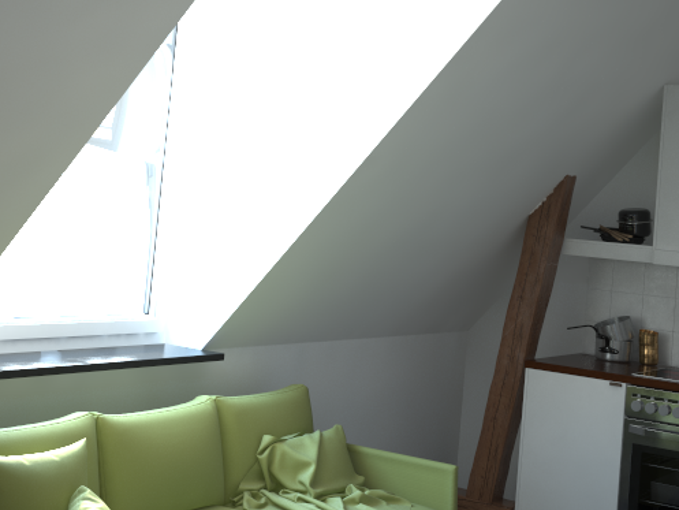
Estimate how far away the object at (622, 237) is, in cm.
642.2
